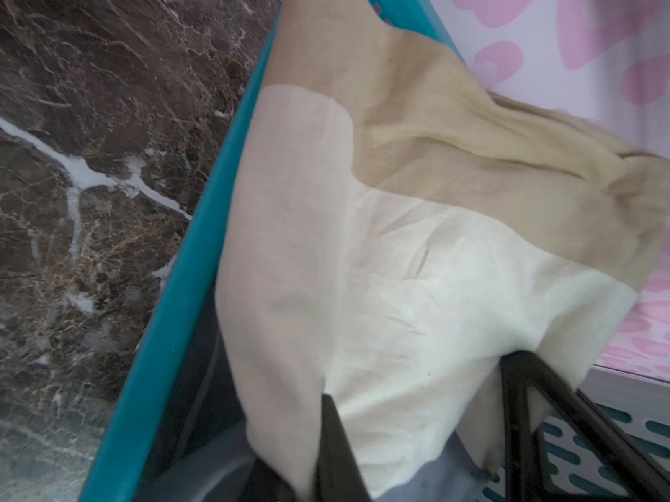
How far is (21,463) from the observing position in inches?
4.98

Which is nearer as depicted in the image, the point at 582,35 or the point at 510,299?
the point at 510,299

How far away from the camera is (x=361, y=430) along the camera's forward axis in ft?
0.440

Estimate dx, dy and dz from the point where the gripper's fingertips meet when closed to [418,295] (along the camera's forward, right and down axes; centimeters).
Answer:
(3.1, 4.5, -3.2)

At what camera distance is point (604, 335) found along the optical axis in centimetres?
14.5

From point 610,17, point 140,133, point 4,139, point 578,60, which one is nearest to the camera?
point 4,139

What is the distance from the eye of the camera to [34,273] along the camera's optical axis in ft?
0.424

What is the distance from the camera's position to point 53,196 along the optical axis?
0.134 m

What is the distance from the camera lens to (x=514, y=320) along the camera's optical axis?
14.1 cm

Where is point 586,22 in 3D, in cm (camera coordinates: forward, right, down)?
(20.6, 16.6, -14.3)

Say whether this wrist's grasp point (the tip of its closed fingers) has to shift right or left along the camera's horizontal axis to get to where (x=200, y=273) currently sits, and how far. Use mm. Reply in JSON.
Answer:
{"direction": "left", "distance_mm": 34}

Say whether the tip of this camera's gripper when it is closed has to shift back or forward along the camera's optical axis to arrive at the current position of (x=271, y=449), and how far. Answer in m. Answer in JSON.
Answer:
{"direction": "back", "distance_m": 0.028}

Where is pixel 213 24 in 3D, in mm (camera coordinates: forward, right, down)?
(190, -87, -150)

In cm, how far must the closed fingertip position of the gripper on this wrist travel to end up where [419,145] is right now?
10.1

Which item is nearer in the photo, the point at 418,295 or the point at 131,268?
the point at 418,295

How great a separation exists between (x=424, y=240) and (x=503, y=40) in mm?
203

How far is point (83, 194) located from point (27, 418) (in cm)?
11.3

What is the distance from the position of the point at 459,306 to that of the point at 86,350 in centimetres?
19.7

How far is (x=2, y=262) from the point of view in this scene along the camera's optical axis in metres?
0.122

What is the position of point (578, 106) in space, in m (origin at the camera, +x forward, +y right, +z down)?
(0.253, 0.197, -0.111)

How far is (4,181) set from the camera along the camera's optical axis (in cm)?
12.2

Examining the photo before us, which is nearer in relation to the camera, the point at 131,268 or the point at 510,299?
the point at 510,299

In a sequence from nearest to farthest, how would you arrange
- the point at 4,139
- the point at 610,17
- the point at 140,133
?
the point at 4,139, the point at 140,133, the point at 610,17

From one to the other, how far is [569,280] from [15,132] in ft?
0.904

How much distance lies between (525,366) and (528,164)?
8.9cm

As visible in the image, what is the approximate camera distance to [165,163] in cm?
17.0

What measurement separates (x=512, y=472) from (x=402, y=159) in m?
0.146
